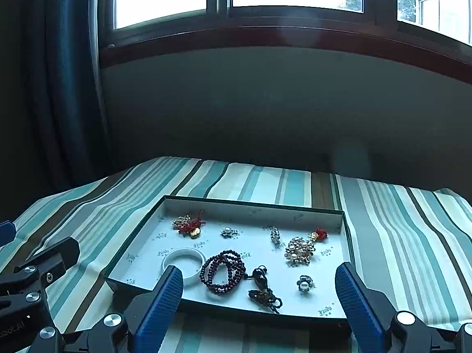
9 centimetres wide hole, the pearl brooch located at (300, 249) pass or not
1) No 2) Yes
2
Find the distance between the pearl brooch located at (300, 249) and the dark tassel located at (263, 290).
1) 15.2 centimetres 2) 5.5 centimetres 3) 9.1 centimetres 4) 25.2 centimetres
3
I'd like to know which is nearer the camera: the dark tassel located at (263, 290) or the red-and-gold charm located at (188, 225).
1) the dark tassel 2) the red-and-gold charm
1
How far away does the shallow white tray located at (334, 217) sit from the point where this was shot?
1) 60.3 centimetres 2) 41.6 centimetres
2
